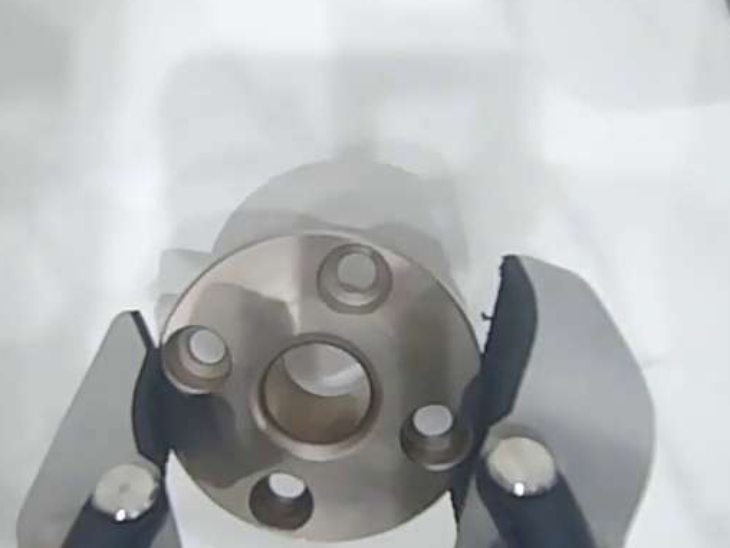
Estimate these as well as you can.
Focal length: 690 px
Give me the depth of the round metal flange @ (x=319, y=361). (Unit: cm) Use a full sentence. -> The depth of the round metal flange @ (x=319, y=361) is 11.2 cm.
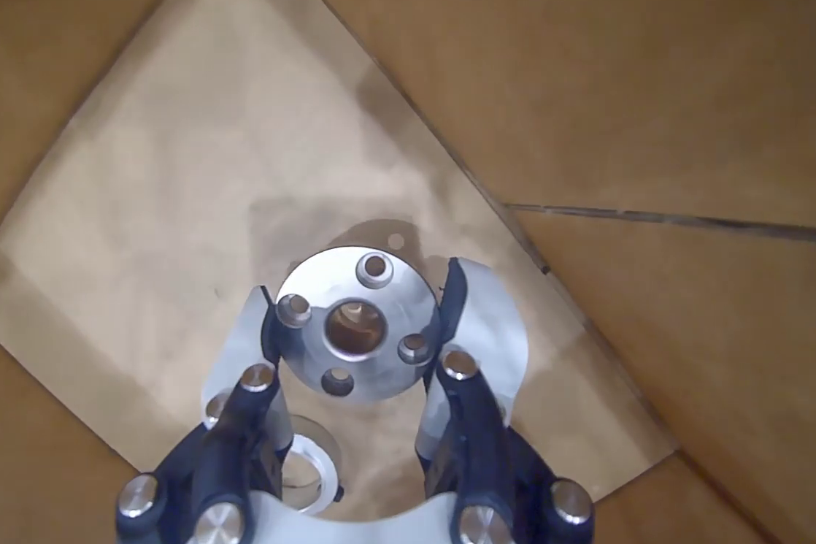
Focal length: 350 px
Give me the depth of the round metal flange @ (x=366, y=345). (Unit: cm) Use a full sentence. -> The depth of the round metal flange @ (x=366, y=345) is 11.2 cm.
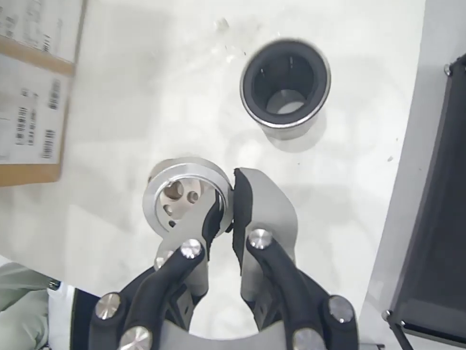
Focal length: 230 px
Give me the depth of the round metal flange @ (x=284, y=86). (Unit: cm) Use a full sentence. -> The depth of the round metal flange @ (x=284, y=86) is 17.2 cm.
